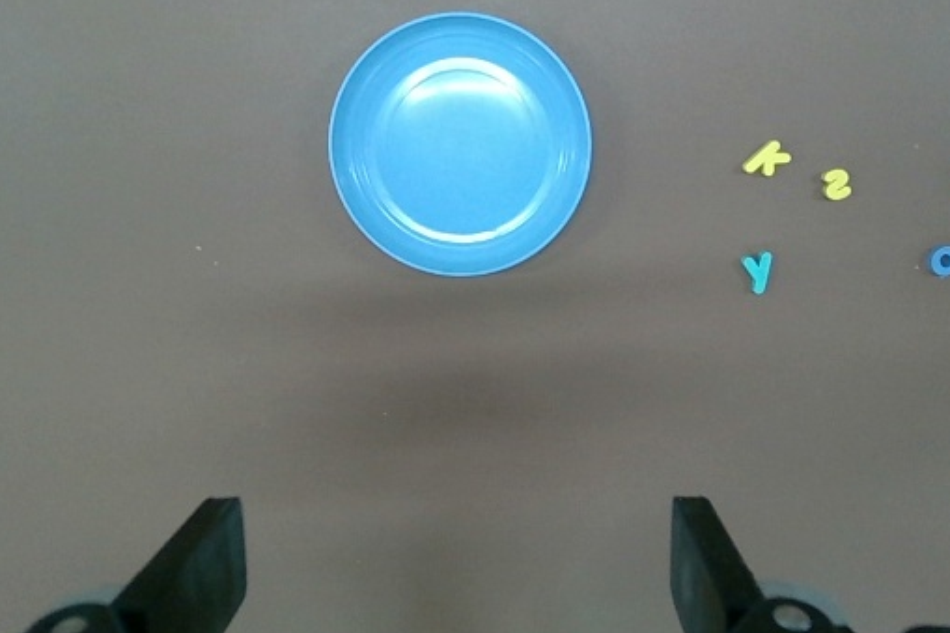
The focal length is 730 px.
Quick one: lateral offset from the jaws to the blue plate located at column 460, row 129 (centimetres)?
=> 2.6cm to the left
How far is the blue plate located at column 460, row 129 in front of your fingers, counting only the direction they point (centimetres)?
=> 40.8cm
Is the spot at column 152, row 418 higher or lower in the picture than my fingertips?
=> higher
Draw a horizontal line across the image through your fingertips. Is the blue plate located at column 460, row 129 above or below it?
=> above
